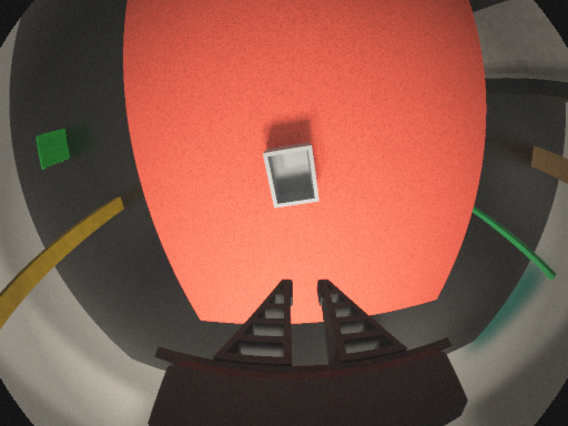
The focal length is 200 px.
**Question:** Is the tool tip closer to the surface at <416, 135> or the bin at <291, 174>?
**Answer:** bin

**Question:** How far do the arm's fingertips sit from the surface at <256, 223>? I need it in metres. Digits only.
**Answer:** 0.350

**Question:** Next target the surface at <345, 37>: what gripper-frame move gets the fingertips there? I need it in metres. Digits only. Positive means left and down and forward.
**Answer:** -0.104, -0.292, +0.302

